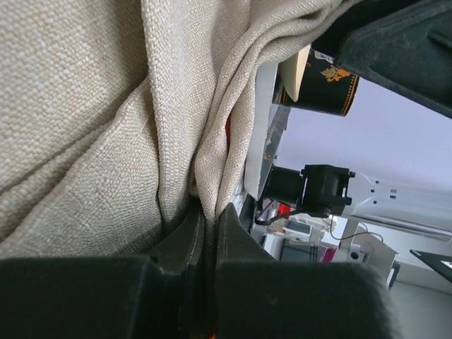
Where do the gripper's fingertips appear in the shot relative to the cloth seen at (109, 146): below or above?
below
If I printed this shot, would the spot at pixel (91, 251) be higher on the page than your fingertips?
no
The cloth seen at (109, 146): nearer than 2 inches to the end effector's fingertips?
no
